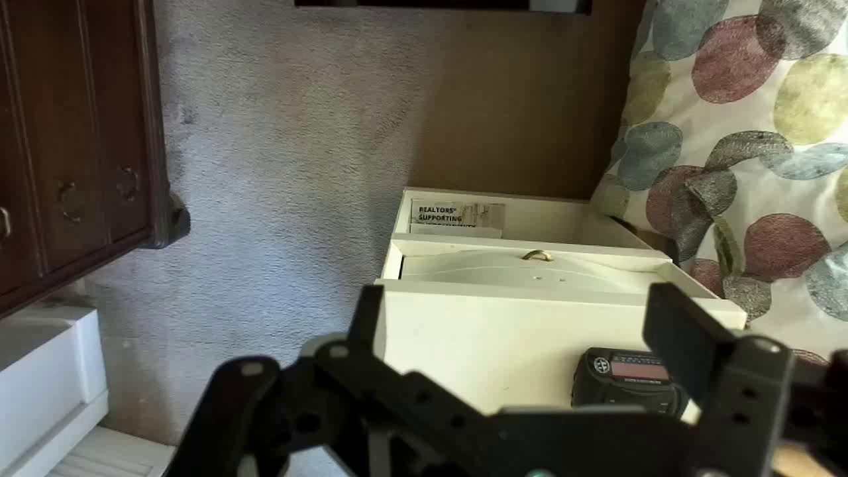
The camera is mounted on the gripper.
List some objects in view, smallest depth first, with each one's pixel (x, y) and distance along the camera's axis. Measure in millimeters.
black pager: [602, 375], 566 mm
white wooden drawer unit: [509, 320], 588 mm
polka dot bedspread: [731, 146], 772 mm
dark wooden dresser: [84, 184], 889 mm

